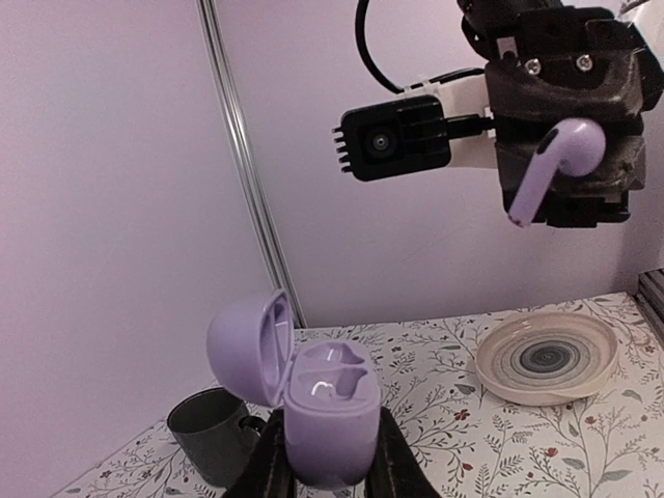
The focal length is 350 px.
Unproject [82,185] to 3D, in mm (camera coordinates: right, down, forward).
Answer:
(-378, -91, 447)

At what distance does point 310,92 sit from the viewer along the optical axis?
66.2 centimetres

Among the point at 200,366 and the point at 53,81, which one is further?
the point at 200,366

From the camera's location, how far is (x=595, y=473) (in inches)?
7.51

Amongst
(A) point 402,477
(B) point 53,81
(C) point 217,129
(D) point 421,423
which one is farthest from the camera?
(C) point 217,129

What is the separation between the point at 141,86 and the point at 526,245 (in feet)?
2.469

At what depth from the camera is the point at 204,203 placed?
2.175ft

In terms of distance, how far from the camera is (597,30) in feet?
0.311

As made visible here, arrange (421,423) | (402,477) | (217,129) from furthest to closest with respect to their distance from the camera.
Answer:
(217,129) → (421,423) → (402,477)

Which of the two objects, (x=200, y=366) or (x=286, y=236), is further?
(x=286, y=236)

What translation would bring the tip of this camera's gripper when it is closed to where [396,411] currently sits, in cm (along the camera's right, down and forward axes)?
(8.0, 14.7, 29.2)

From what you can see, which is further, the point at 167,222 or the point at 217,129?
the point at 217,129

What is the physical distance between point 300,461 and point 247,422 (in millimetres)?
293

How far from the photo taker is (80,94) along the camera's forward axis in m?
0.446

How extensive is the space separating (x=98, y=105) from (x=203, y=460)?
55.2 cm

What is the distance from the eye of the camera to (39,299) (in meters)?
0.367

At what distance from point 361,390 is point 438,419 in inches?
13.46

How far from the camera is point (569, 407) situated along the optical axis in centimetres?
28.0

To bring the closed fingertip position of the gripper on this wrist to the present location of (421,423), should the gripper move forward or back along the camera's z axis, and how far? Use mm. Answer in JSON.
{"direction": "forward", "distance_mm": 256}

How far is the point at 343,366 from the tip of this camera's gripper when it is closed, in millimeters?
25

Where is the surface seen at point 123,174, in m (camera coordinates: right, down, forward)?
(-0.341, -0.116, 0.513)

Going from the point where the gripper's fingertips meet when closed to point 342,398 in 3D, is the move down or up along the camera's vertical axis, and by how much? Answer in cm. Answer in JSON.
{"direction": "up", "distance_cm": 2.0}

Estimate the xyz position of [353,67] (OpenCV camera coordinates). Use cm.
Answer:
(4.5, -33.1, 60.6)

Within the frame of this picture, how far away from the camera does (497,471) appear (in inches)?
9.61

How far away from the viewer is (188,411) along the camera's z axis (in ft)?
1.166

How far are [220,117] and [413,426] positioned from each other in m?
0.706

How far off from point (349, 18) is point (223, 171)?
406 mm
